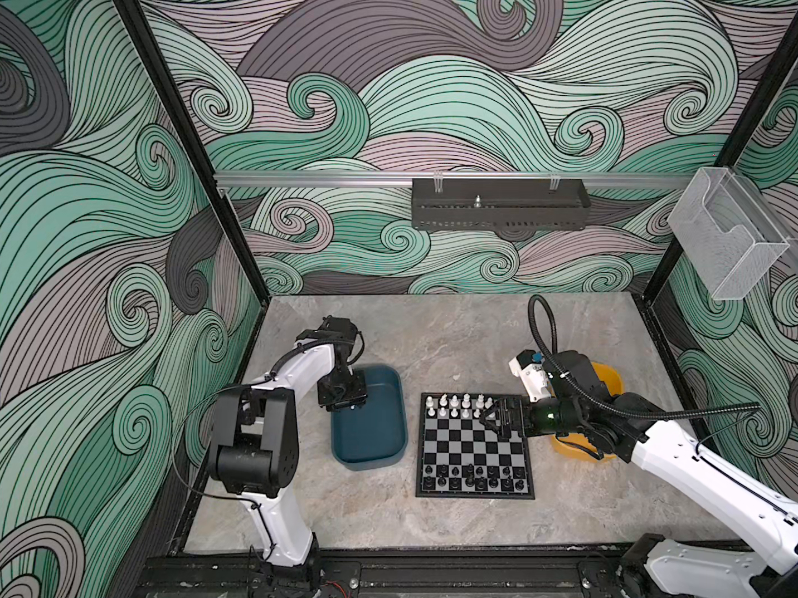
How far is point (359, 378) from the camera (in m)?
0.874
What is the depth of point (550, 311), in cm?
74.5
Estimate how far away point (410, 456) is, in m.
0.919
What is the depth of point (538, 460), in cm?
91.3
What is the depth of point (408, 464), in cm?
90.3
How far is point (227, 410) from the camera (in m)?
0.508
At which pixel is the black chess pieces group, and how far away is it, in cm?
(467, 476), 85.0 cm
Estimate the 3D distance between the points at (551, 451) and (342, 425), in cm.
49.0
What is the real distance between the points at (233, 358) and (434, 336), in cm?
55.4
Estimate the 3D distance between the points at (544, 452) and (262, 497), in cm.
62.0
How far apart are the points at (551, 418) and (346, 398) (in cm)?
42.4
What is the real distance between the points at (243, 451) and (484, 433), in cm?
56.0
